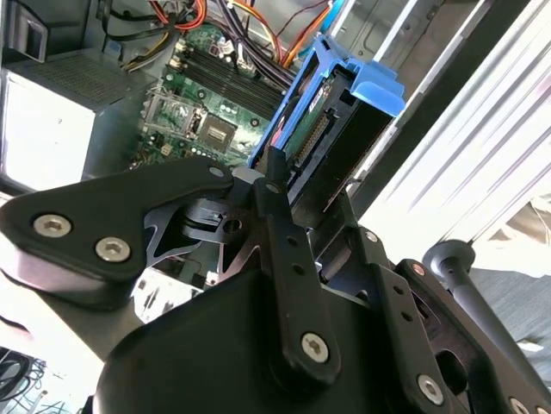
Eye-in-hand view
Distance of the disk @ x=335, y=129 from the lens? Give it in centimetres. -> 12.3 centimetres.
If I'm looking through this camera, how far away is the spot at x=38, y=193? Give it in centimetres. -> 7.1 centimetres.
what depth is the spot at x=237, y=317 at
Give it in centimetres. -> 7.1 centimetres.
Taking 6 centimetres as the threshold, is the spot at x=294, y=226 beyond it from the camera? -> Yes.
